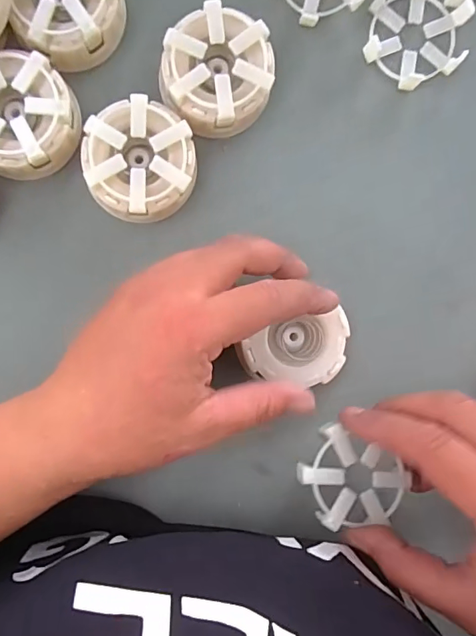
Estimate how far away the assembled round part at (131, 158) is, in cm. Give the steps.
Edge pixels: (138, 93), (138, 223)
Physical size ≈ 7.2 cm
Apparent size = 223 − 93 = 130 px
Focal length ≈ 470 px
Depth = focal length × physical size ÷ apparent size = 470 × 7.2 ÷ 130 = 26.0 cm
